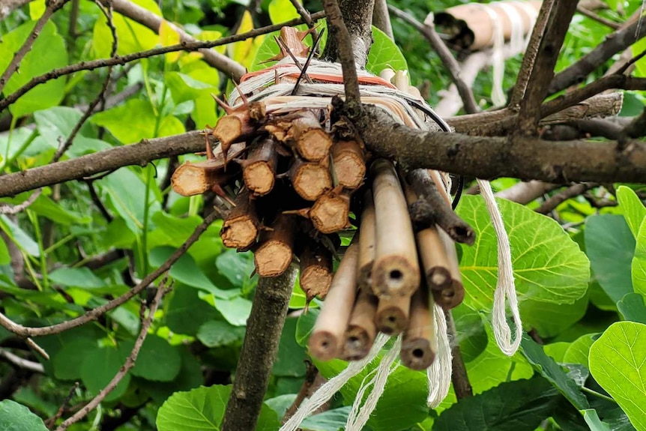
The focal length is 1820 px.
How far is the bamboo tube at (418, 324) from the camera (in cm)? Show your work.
Endpoints: (421, 285), (417, 370)
Physical span ≈ 2.2 cm
Apparent span = √((421 - 417)² + (370 - 285)²) = 85 px
Depth = focal length · physical span / apparent span = 1820 · 2.2 / 85 = 47.1 cm
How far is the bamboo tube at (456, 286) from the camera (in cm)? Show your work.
Endpoints: (448, 235), (444, 308)
Physical span ≈ 1.9 cm
Apparent span = √((448 - 444)² + (308 - 235)²) = 73 px
Depth = focal length · physical span / apparent span = 1820 · 1.9 / 73 = 47.4 cm
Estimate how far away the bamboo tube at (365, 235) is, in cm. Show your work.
Endpoints: (366, 190), (366, 292)
Physical span ≈ 2.7 cm
Apparent span = 292 - 190 = 102 px
Depth = focal length · physical span / apparent span = 1820 · 2.7 / 102 = 48.2 cm
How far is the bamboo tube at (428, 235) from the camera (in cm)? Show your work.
Endpoints: (407, 184), (439, 292)
Physical span ≈ 2.9 cm
Apparent span = √((439 - 407)² + (292 - 184)²) = 113 px
Depth = focal length · physical span / apparent span = 1820 · 2.9 / 113 = 46.7 cm
